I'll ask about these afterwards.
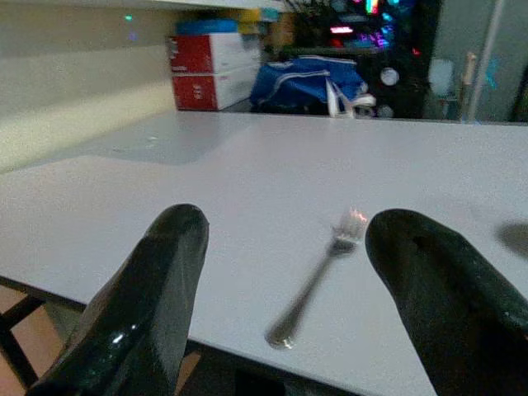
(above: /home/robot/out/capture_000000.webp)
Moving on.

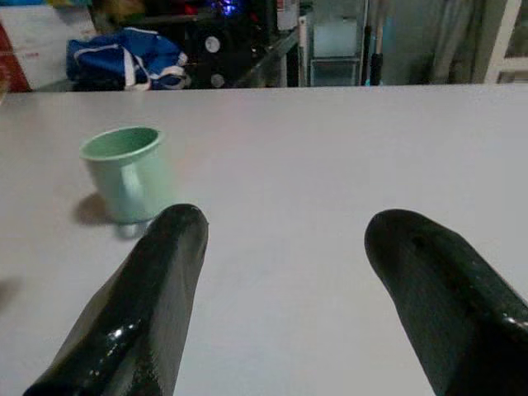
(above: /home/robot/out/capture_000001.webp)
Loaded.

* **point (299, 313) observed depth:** 225 millimeters.
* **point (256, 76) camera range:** 986 millimeters.
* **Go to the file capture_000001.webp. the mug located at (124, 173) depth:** 305 millimeters.
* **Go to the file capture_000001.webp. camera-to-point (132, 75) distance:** 833 millimeters.
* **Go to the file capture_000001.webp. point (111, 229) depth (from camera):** 326 millimeters.
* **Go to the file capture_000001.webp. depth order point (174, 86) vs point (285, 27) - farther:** Point (285, 27).
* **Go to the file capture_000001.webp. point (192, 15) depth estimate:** 1042 millimeters.
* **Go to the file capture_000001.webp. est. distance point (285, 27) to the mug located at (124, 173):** 1189 millimeters.
